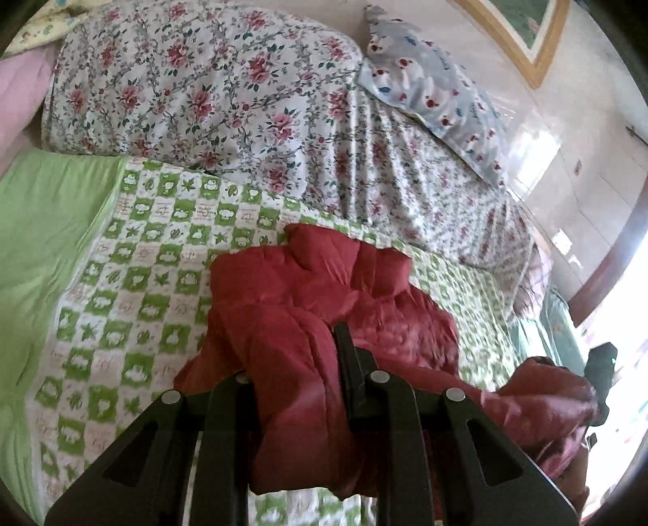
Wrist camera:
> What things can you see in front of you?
There is a dark red padded garment, a green and white checked cover, a floral quilt, a patterned pillow, plain green fabric and part of a picture frame on a tiled surface.
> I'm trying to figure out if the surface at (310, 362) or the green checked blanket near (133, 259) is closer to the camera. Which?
the surface at (310, 362)
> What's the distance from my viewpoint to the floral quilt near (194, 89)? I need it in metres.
roughly 0.304 m
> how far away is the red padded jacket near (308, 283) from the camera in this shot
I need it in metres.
roughly 0.343 m
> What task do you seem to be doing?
Handling or folding a padded garment
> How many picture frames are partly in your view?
One
